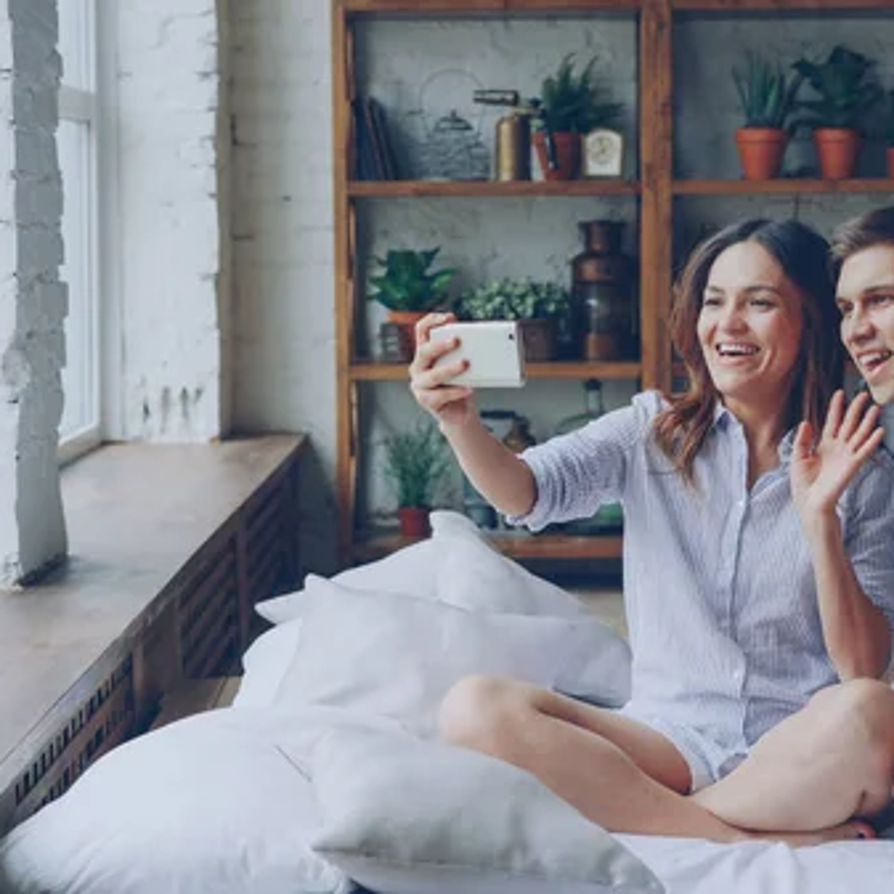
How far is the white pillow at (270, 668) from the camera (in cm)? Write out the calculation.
Opposite edges: (286, 621), (246, 708)
Physical size ≈ 15.7 cm
Size in pixels = sqrt((286 - 246)^2 + (708 - 621)^2) = 96 px
Focal length ≈ 1960 px
Distance = focal length * physical size / size in pixels = 1960 * 15.7 / 96 = 320.5 cm
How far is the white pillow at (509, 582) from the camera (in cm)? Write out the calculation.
Opposite edges: (436, 510), (580, 615)
Physical size ≈ 30.8 cm
Size in pixels = sqrt((580 - 436)^2 + (615 - 510)^2) = 178 px
Distance = focal length * physical size / size in pixels = 1960 * 30.8 / 178 = 339.1 cm
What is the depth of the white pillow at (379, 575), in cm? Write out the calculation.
Opposite edges: (260, 615), (437, 561)
Physical size ≈ 33.2 cm
Size in pixels = sqrt((437 - 260)^2 + (615 - 561)^2) = 185 px
Distance = focal length * physical size / size in pixels = 1960 * 33.2 / 185 = 351.7 cm
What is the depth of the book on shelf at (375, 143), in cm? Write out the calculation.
Opposite edges: (372, 97), (374, 180)
Physical size ≈ 23.5 cm
Size in pixels = sqrt((374 - 372)^2 + (180 - 97)^2) = 83 px
Distance = focal length * physical size / size in pixels = 1960 * 23.5 / 83 = 554.9 cm
